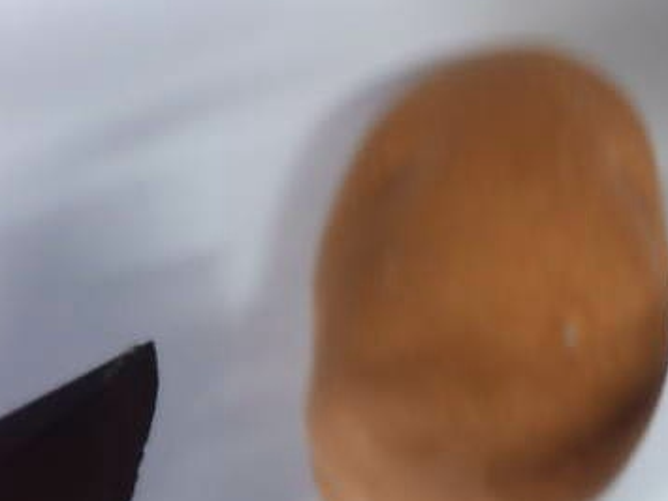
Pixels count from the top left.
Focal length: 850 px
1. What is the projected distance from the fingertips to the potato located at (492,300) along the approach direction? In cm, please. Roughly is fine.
1cm.
